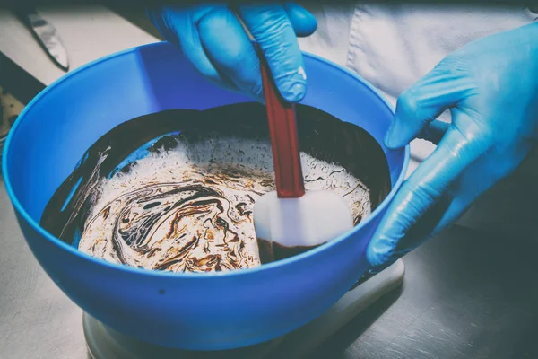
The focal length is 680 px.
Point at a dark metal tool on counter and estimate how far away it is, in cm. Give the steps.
Pixel: (44, 35)
Edges: (20, 4), (68, 69)
Size in the image = sqrt((68 - 20)**2 + (69 - 4)**2) = 81 px
True size ~ 7.9 cm
Depth = focal length * true size / size in the image = 680 * 7.9 / 81 = 66.3 cm
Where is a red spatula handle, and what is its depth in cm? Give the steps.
Pixel: (282, 137)
Edges: (258, 51), (294, 197)
Size in the image = sqrt((294 - 258)**2 + (197 - 51)**2) = 150 px
True size ~ 9.7 cm
Depth = focal length * true size / size in the image = 680 * 9.7 / 150 = 44.0 cm
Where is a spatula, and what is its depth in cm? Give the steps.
Pixel: (290, 199)
Edges: (255, 45), (303, 251)
Size in the image = sqrt((303 - 255)**2 + (251 - 45)**2) = 212 px
True size ~ 13.8 cm
Depth = focal length * true size / size in the image = 680 * 13.8 / 212 = 44.3 cm
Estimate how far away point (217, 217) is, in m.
0.525
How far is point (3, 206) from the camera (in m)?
0.572
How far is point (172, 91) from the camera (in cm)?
51.7
